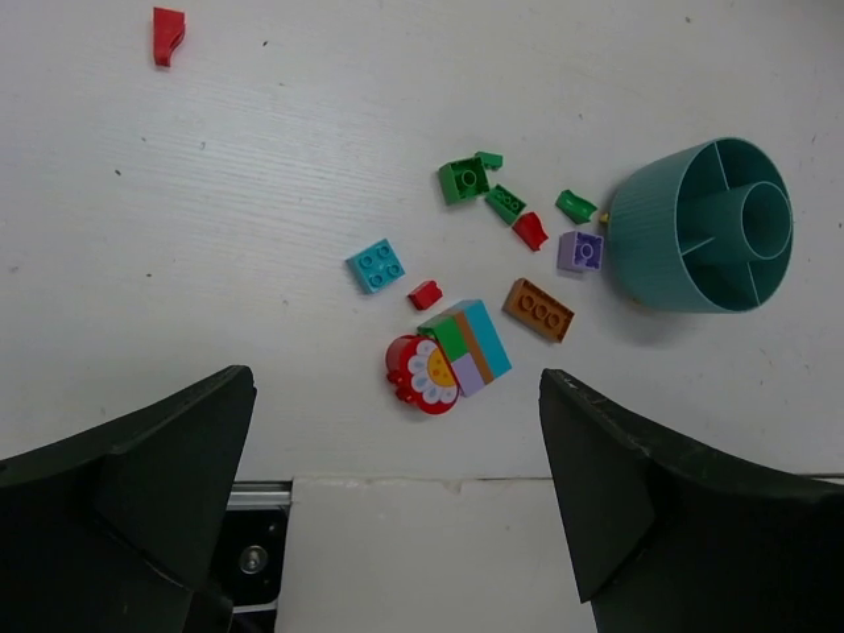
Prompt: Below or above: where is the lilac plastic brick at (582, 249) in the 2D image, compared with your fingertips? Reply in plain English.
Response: In the 2D image, the lilac plastic brick at (582, 249) is above the fingertips.

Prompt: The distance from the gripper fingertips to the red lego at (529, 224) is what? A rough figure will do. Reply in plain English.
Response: 336 mm away.

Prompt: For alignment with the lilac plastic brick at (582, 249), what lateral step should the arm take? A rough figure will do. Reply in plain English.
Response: Should be 159 mm right.

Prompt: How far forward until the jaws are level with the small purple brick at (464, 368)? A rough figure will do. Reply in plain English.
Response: 150 mm.

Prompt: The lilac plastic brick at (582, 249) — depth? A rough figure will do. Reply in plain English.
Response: Maybe 474 mm.

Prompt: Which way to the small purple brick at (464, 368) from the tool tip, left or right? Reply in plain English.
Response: Easy: right.

